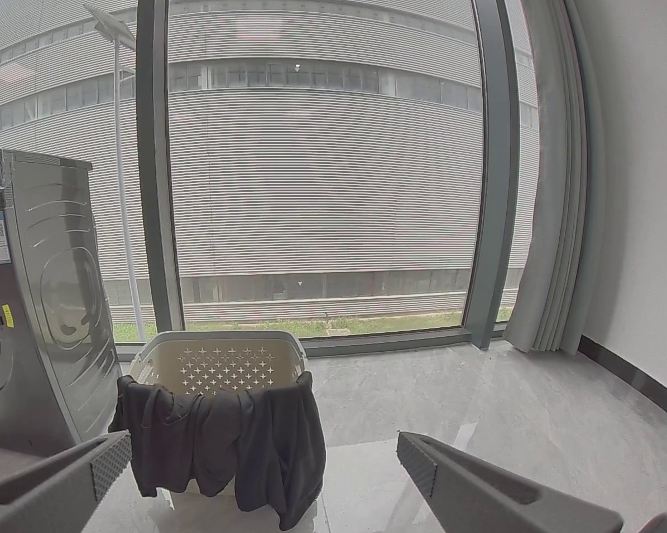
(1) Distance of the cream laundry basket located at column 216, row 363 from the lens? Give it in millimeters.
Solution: Somewhere near 694 millimeters.
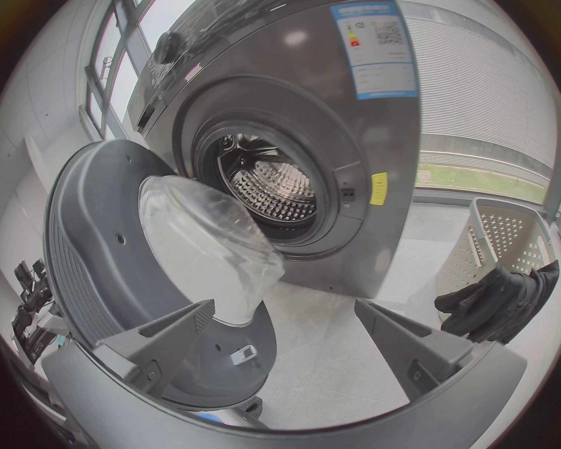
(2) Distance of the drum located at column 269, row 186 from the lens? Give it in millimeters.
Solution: Somewhere near 607 millimeters.
